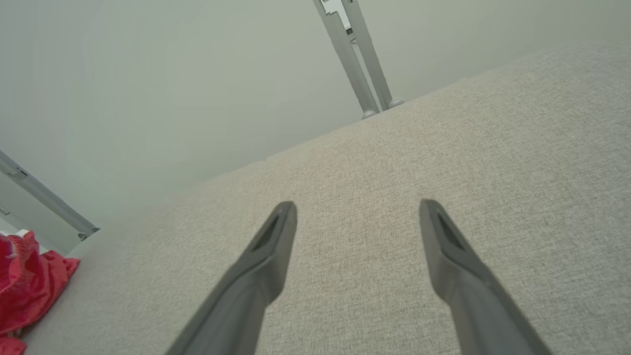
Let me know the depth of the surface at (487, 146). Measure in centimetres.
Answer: 26 centimetres.
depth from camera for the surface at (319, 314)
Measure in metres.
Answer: 0.22 metres.
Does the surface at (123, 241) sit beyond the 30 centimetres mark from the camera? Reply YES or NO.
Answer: YES.
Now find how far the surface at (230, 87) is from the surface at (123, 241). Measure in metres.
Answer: 0.42 metres.
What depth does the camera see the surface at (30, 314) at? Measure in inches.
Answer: 16 inches.
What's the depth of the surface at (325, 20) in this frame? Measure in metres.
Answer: 0.65 metres.
